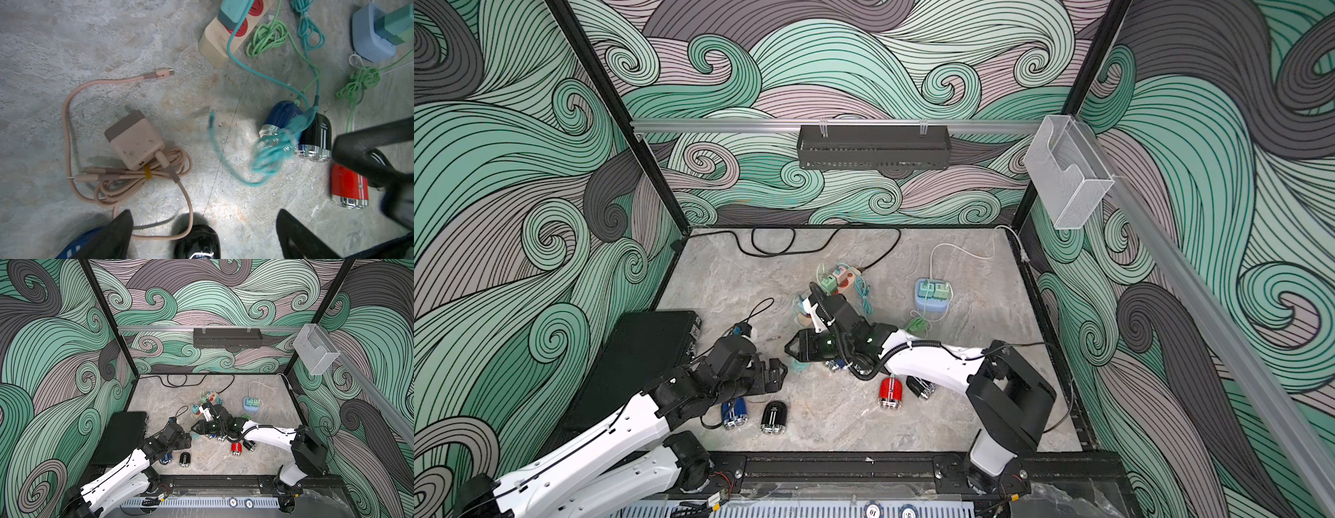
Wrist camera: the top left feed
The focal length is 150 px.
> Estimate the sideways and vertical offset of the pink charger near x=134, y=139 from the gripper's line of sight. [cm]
6.9 centimetres left, then 1.7 centimetres up
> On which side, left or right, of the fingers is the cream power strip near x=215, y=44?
Right
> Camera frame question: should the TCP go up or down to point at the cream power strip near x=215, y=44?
Up
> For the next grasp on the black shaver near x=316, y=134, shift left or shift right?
Right
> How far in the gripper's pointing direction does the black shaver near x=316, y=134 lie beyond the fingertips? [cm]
~12.9 centimetres
